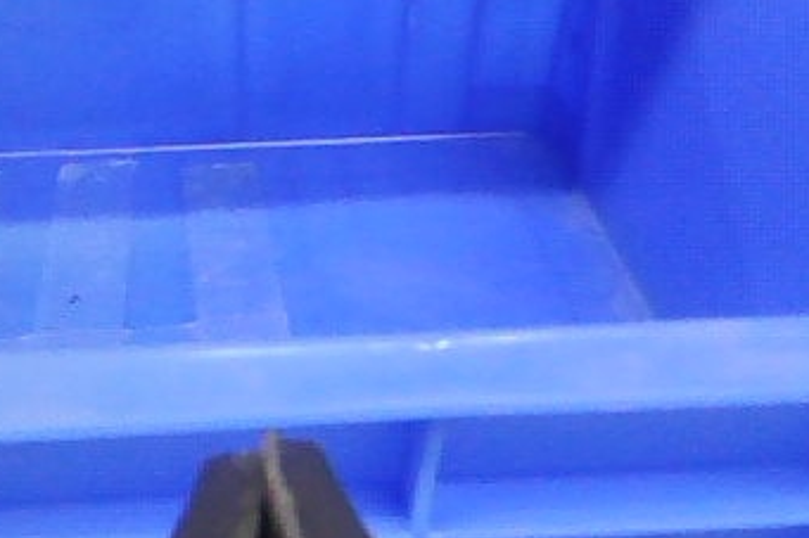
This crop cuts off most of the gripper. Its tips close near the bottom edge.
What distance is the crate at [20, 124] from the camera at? The depth is 452 millimeters.
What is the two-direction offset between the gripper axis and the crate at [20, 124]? It's 89 millimeters left and 53 millimeters down.
